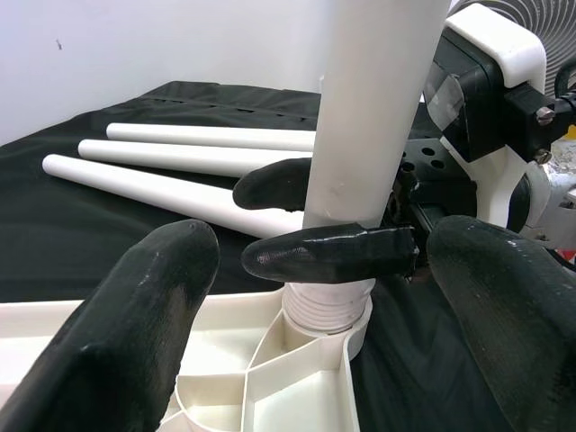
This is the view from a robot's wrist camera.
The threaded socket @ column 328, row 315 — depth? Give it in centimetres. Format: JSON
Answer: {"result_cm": 21.9}
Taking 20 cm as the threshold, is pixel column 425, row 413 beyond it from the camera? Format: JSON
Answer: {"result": true}
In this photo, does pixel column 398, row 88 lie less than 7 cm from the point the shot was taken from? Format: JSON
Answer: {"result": false}
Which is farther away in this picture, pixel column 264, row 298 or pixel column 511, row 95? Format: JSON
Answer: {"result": "pixel column 264, row 298"}
